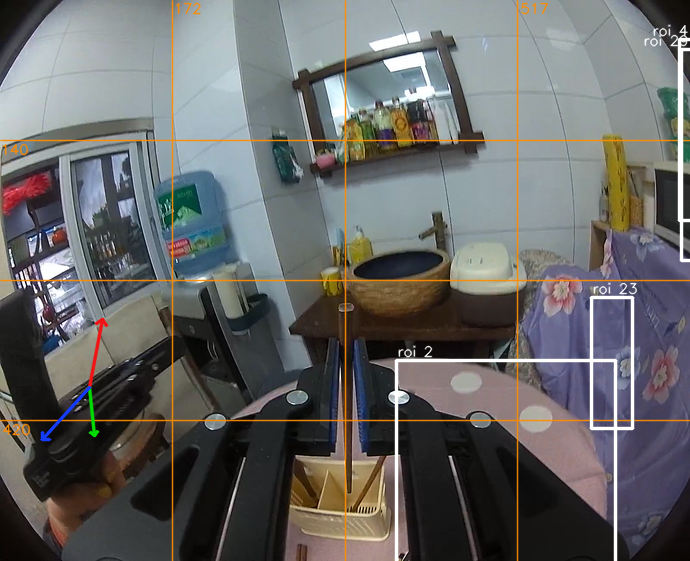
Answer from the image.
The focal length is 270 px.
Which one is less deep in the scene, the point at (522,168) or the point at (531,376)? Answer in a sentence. Of the point at (522,168) and the point at (531,376), the shallower in depth is the point at (531,376).
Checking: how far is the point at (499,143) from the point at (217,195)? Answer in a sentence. The straight-line distance between the point at (499,143) and the point at (217,195) is 46.3 inches.
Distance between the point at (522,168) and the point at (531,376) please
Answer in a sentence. From the point at (522,168) to the point at (531,376) it is 31.2 inches.
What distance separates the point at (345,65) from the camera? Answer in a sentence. In this image, the depth of the point at (345,65) is roughly 35.3 inches.
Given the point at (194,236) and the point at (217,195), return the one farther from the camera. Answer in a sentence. Comparing how far the point at (194,236) and the point at (217,195) are from the camera, the farther is the point at (217,195).
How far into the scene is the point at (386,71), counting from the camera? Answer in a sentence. From the viewpoint of this photo, the point at (386,71) is 35.2 inches away.
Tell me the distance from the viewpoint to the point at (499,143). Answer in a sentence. The point at (499,143) appears at a camera distance of 33.1 inches.
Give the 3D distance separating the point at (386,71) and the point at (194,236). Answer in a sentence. The actual distance between the point at (386,71) and the point at (194,236) is close to 41.1 inches.
